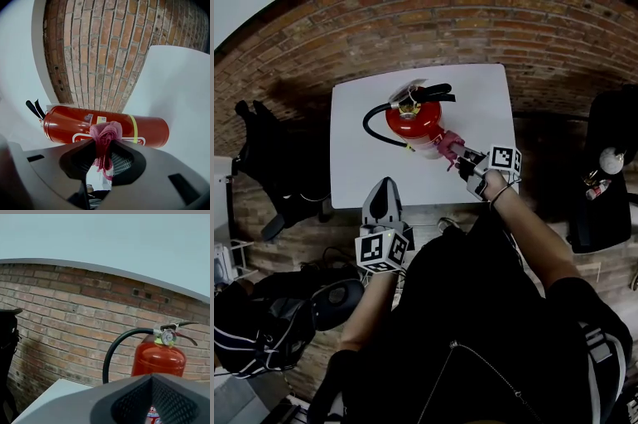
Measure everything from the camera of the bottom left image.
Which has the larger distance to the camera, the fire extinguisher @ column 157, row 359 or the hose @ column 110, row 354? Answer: The hose is deeper.
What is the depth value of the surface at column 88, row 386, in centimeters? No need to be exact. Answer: About 65 cm from the camera.
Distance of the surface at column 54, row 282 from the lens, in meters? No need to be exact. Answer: About 0.74 m.
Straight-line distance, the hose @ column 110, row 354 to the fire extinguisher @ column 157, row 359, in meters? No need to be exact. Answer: I get 0.10 m.
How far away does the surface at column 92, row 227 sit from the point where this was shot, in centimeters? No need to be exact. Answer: It's roughly 52 cm from the lens.
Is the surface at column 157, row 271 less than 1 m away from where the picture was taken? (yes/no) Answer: yes
